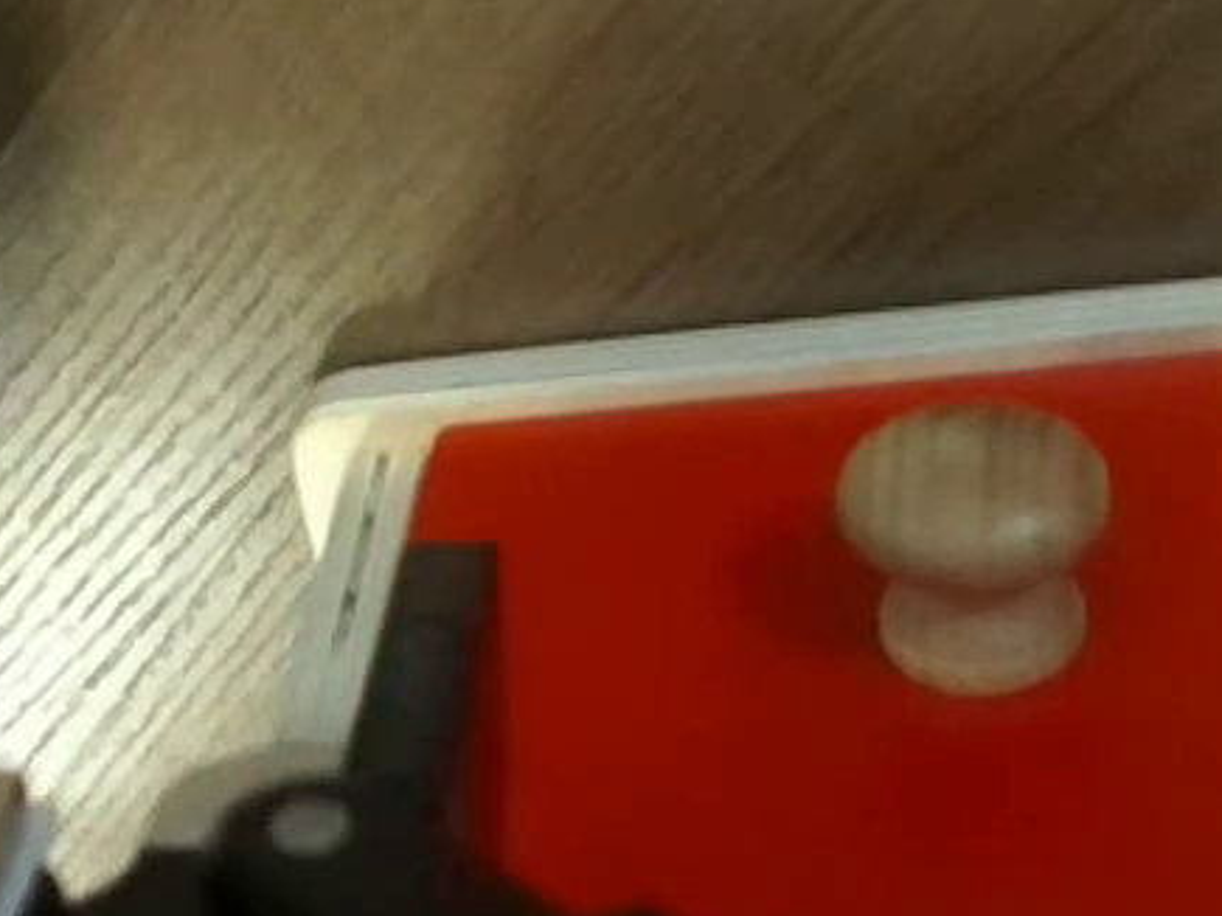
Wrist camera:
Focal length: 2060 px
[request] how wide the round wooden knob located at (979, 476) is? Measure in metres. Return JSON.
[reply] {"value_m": 0.024}
